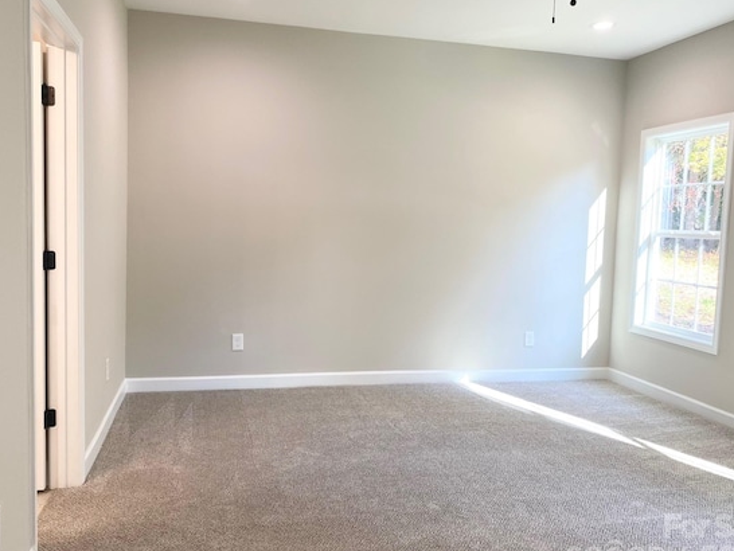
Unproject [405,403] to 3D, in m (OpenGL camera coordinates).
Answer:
(0.28, -0.93, -4.17)

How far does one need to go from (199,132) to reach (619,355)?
3.88 m

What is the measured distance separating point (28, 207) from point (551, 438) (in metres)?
3.05

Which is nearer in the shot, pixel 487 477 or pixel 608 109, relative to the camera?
pixel 487 477

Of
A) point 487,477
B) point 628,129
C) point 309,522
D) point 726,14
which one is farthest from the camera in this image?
point 628,129

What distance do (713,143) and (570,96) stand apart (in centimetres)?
117

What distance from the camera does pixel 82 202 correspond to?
2.72m

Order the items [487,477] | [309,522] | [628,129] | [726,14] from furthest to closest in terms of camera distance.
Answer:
[628,129], [726,14], [487,477], [309,522]

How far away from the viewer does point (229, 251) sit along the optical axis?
4.31 meters

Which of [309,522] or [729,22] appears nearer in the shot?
[309,522]

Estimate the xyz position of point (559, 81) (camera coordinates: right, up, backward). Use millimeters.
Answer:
(1606, 1618, -4759)

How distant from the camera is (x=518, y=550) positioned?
7.56 ft

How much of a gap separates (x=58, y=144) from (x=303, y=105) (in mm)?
2090

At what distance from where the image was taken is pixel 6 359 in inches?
69.5

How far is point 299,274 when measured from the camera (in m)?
4.43

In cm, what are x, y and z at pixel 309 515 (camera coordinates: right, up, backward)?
(-25, -106, -255)

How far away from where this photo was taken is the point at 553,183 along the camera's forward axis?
4814 millimetres

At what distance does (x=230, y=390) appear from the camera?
14.2 feet

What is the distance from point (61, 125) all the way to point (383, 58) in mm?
2595

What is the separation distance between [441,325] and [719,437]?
2.05m

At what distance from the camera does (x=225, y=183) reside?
4.27m

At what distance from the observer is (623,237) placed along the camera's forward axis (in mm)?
4899

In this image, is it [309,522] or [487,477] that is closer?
[309,522]
